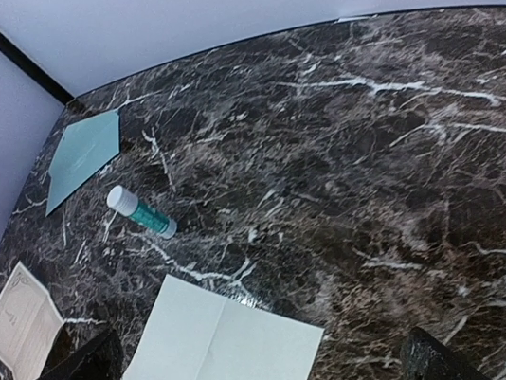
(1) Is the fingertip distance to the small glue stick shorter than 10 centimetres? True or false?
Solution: False.
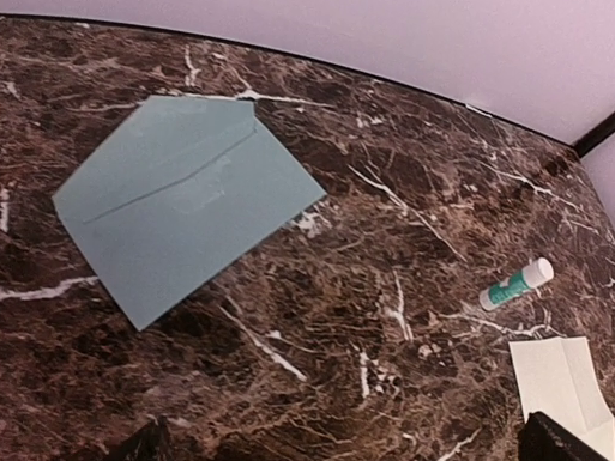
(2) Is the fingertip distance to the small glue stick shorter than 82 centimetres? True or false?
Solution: True.
